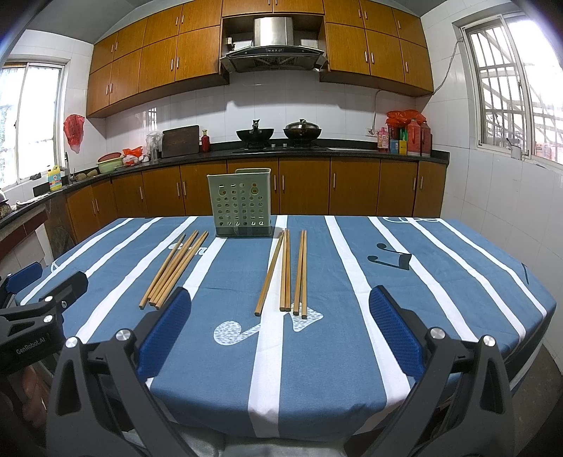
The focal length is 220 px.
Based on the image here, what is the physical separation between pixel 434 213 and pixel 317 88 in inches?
65.70

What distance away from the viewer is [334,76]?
1.561m

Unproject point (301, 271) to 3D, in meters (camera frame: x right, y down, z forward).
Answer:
(0.034, 0.069, 0.347)

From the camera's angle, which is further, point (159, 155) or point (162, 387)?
point (159, 155)

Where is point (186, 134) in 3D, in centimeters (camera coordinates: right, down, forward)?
(-94.7, -95.0, 187.7)

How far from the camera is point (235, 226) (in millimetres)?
480

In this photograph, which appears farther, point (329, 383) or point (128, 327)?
point (128, 327)

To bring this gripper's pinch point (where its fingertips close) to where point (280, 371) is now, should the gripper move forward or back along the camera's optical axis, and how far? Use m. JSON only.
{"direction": "forward", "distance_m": 0.055}

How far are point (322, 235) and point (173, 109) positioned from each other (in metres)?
2.195

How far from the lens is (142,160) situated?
1.874 metres

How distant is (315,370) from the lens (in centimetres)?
18.4

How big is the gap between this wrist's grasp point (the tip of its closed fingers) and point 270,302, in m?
0.171

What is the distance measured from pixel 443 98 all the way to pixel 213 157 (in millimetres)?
2169

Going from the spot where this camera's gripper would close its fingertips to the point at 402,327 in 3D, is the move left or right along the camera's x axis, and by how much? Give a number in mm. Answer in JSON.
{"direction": "right", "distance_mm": 52}

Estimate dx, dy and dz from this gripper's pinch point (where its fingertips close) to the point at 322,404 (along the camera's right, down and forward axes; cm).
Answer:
(3.7, 12.4, 1.7)

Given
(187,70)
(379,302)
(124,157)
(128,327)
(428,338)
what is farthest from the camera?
(124,157)

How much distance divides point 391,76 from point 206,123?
184.5 cm

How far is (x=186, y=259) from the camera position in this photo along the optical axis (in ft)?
1.251

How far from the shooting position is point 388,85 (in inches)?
62.20

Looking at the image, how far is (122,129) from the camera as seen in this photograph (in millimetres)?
1819

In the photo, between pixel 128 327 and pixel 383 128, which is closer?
pixel 128 327

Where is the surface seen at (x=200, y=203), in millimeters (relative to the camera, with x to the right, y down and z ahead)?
(-628, -204, 1613)

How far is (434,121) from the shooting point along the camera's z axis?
155.8 centimetres

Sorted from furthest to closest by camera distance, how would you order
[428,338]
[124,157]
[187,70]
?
[124,157] → [187,70] → [428,338]

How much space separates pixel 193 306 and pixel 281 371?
0.514 ft

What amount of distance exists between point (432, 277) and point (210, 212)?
1.586 m

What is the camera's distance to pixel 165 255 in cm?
40.5
